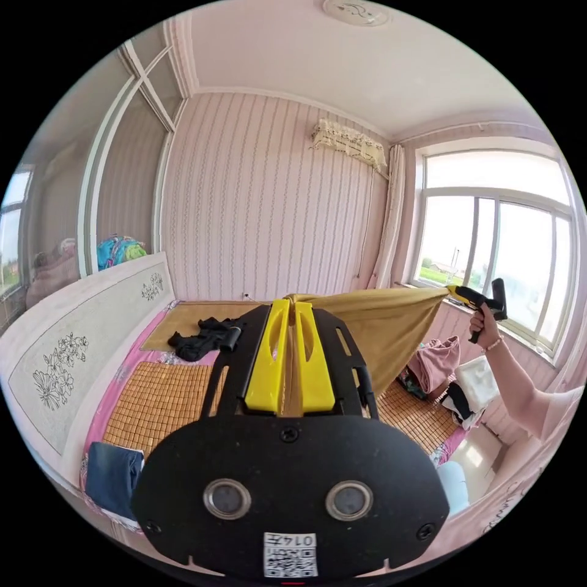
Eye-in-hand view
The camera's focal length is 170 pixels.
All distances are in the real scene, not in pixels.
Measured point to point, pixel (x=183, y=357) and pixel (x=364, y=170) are 3.08 m apart.
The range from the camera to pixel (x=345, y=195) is 2.08 m.
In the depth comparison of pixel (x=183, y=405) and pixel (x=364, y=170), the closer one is pixel (x=183, y=405).
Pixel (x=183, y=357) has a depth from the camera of 1.04 m.
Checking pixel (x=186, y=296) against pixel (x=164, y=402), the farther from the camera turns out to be pixel (x=186, y=296).
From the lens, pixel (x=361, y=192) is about 2.13 m away.
